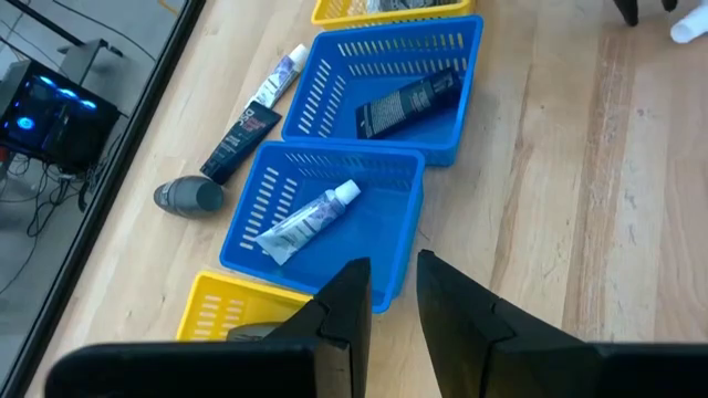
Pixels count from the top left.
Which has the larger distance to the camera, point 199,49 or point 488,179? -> point 199,49
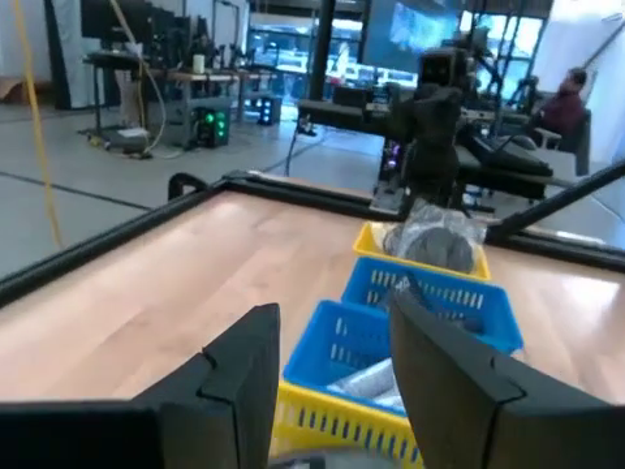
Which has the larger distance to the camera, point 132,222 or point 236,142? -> point 236,142
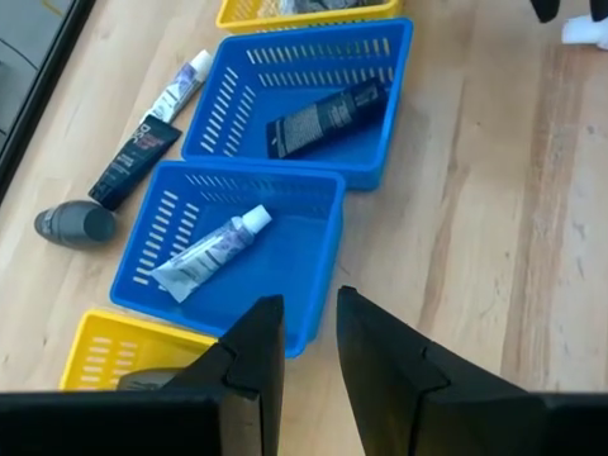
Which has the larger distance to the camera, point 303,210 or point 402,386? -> point 303,210
